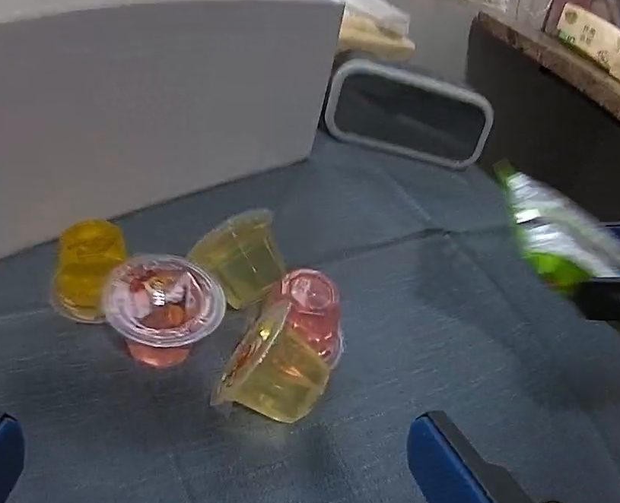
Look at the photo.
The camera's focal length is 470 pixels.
lens-to-spot at pixel (488, 227) distance - 334 millimeters
farther from lens, the spot at pixel (236, 133) or the spot at pixel (474, 396) - the spot at pixel (236, 133)
measured depth of the spot at pixel (59, 299) - 189 millimeters
farther from viewpoint the spot at pixel (131, 110) vs the spot at pixel (248, 476) - the spot at pixel (131, 110)
camera-to-spot at pixel (142, 447) distance - 152 millimeters
